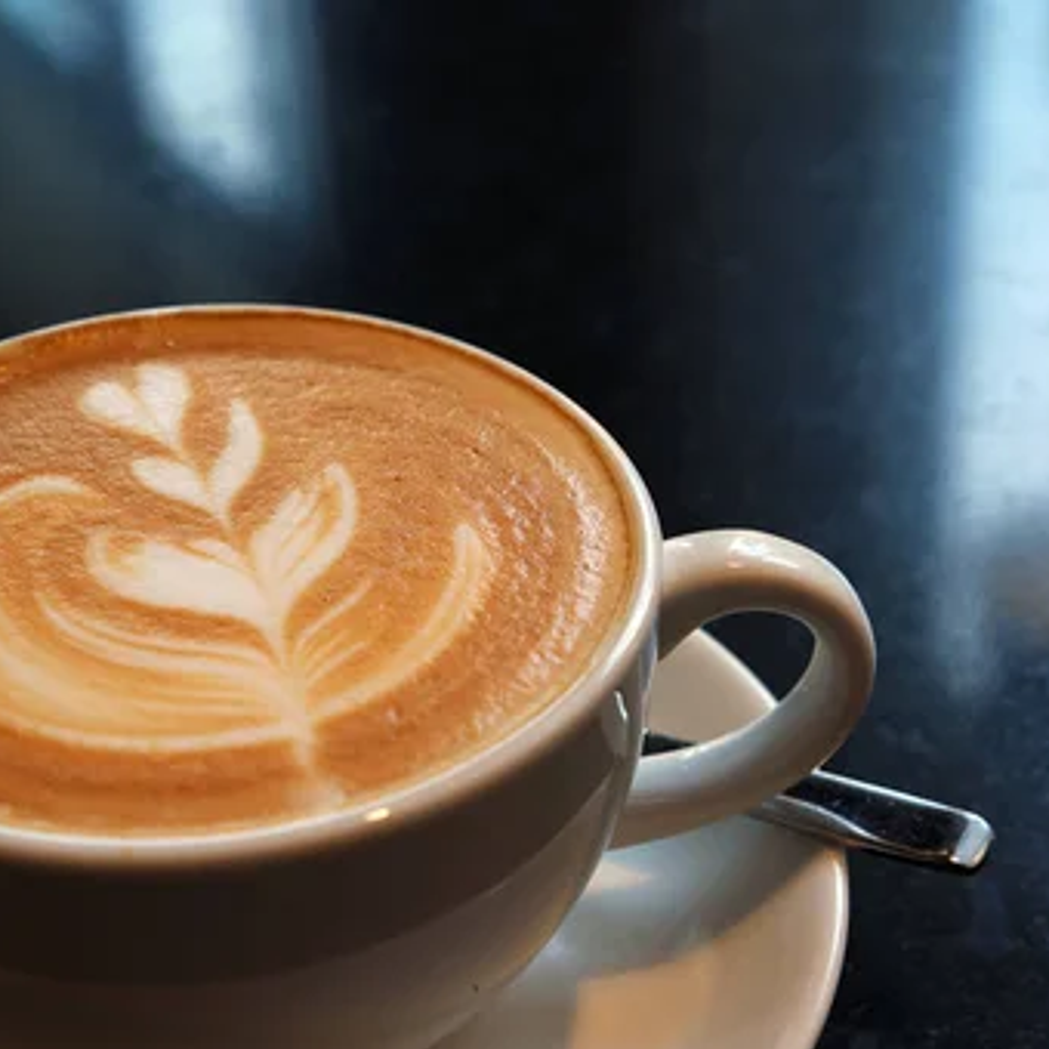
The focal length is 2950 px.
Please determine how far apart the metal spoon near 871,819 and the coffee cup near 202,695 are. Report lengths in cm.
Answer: roughly 9.5 cm
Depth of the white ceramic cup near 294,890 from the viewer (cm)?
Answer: roughly 29.3 cm
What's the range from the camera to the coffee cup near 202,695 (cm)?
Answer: roughly 31.4 cm
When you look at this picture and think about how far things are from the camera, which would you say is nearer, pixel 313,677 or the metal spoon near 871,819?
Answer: pixel 313,677
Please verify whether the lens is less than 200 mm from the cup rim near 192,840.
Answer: no
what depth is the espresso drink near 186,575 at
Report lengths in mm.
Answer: roughly 332 mm
